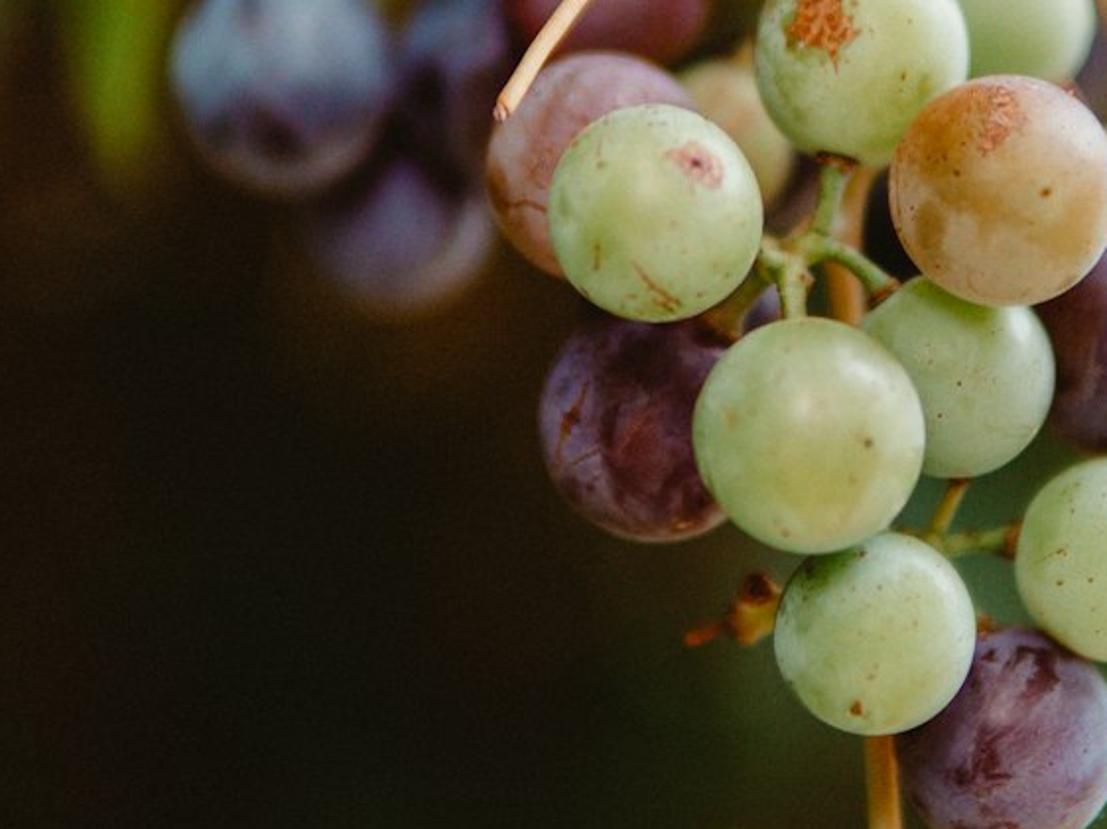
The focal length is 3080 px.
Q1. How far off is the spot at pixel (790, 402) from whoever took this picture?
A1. I'd estimate 0.17m.

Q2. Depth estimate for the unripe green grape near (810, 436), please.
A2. About 0.17m from the camera.

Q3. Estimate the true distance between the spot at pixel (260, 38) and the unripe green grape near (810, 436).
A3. I get 0.07m.

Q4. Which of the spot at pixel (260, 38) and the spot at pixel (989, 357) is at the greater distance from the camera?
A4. The spot at pixel (260, 38) is further.

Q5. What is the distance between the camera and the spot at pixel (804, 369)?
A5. Looks like 0.17m.

